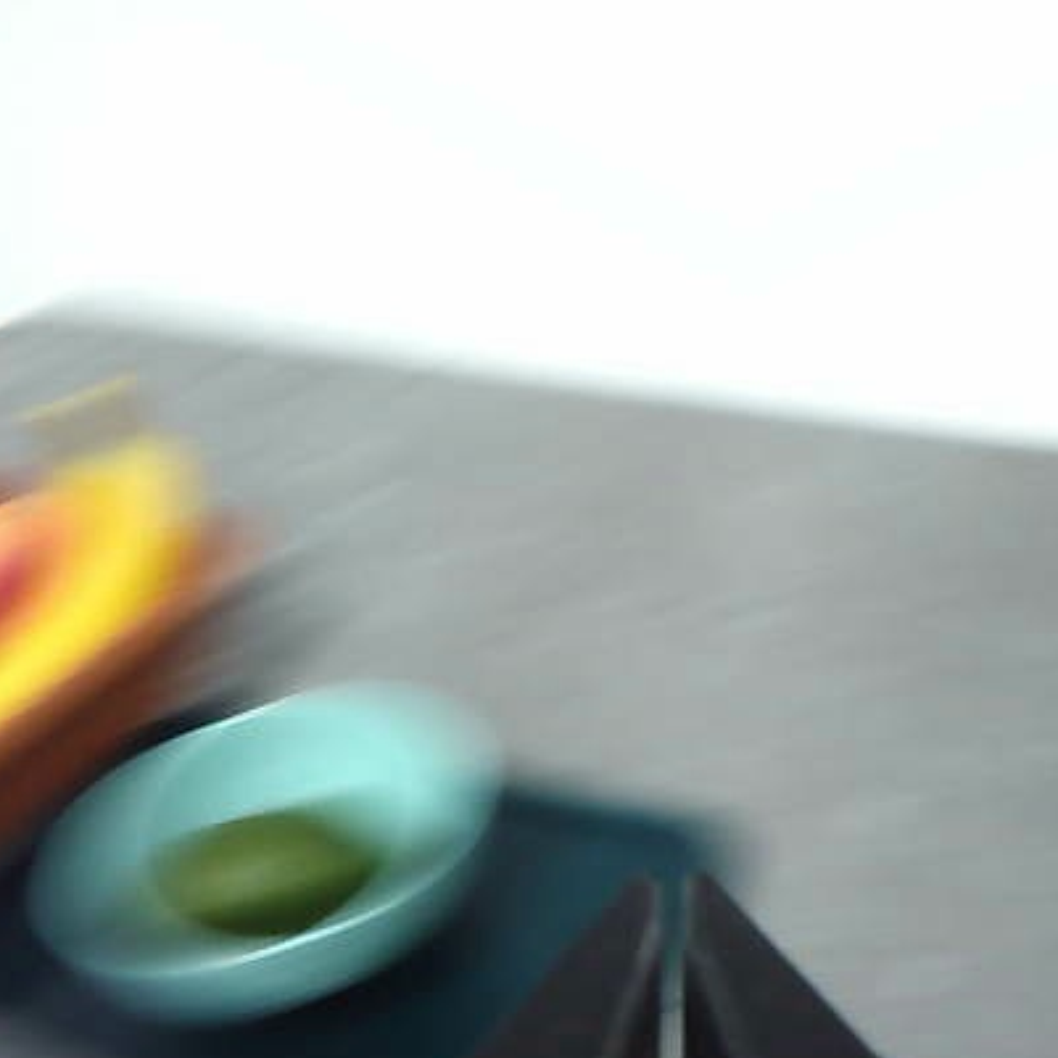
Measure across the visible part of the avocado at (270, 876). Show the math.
Real size ≈ 7.0 cm
Edges: (155, 887), (376, 867)
Apparent size = sqrt((376 - 155)^2 + (887 - 867)^2) = 222 px
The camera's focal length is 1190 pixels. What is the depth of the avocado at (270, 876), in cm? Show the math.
Depth = focal length * real size / apparent size = 1190 * 7.0 / 222 = 37.5 cm
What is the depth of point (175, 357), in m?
0.856
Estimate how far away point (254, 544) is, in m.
0.650
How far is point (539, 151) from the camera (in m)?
0.736
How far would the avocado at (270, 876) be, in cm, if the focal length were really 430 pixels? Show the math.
Depth = focal length * real size / apparent size = 430 * 7.0 / 222 = 13.6 cm
